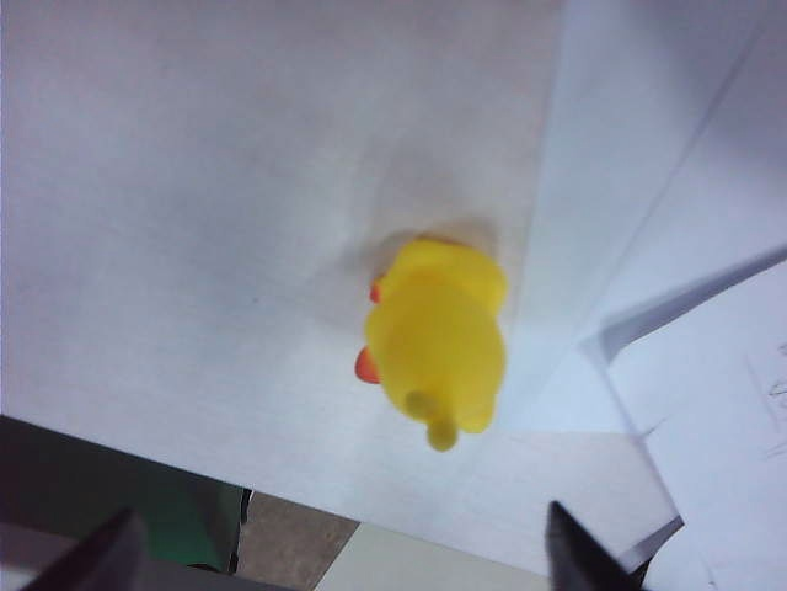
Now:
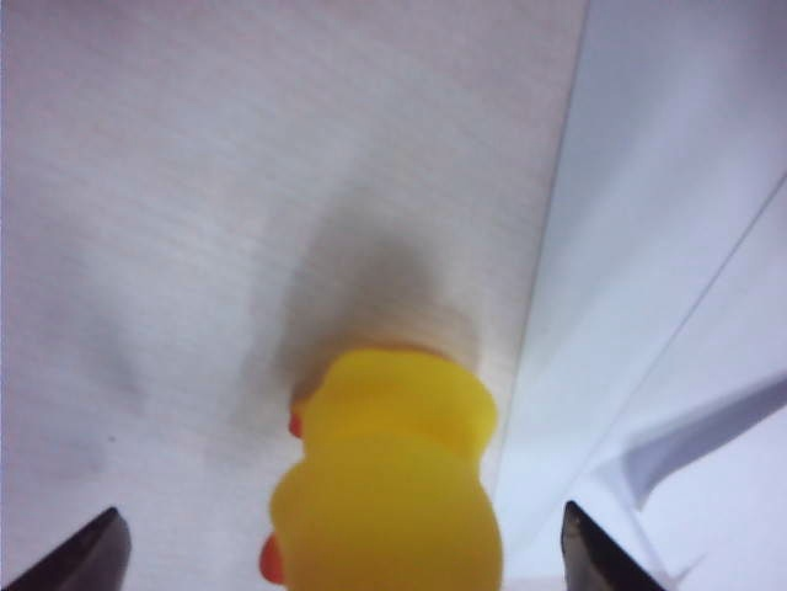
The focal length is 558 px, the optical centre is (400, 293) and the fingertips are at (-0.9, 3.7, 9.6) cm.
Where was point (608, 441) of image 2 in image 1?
[588, 320]
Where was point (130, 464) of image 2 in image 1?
[267, 319]
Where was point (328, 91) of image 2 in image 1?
[394, 69]
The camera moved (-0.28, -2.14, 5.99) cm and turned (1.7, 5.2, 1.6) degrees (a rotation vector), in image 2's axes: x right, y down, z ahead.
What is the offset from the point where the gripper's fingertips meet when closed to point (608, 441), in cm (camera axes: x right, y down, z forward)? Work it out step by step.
Match in image 1: (588, 320)
Lens distortion: small
Without the rotation = (588, 320) rotated by (-1.7, -5.2, -1.6) degrees = (534, 331)
Shift in y = 331 - 441 = -110 px
Pixels from centre = 331 - 293 = 38 px
Depth = (focal length · move down - pixels from centre · move ahead) / shift = (558 · (-2.14) - 38 · 5.99) / (-110) = (-1194.12 - 227.62) / (-110) = -1421.74 / (-110) = 12.9 cm
Right of the camera = (x - centre x) · depth / focal length = (608 - 400) · 12.9 / 558 = 4.8 cm
Down from the camera = (y - centre y) · depth / focal length = (441 - 293) · 12.9 / 558 = 3.4 cm
Offset = (right, down, depth) - fingertips = (4.8, 3.4, 12.9) - (-0.9, 3.7, 9.6) = (5.7, -0.3, 3.3) cm
Is that point where the fingertips would close? no
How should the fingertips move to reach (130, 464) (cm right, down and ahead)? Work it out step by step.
Match in image 1: (267, 319)
Lens distortion: small
Without the rotation = (267, 319) rotated by (-1.7, -5.2, -1.6) degrees = (213, 341)
Shift in y = 341 - 464 = -123 px
Pixels from centre = 341 - 293 = 48 px
Depth = (focal length · move down - pixels from centre · move ahead) / shift = (558 · (-2.14) - 48 · 5.99) / (-123) = (-1194.12 - 287.52) / (-123) = -1481.64 / (-123) = 12.0 cm
Right of the camera = (x - centre x) · depth / focal length = (130 - 400) · 12.0 / 558 = -5.8 cm
Down from the camera = (y - centre y) · depth / focal length = (464 - 293) · 12.0 / 558 = 3.7 cm
Offset = (right, down, depth) - fingertips = (-5.8, 3.7, 12.0) - (-0.9, 3.7, 9.6) = (-4.9, 0.0, 2.4) cm
Is that point where the fingertips would close? no
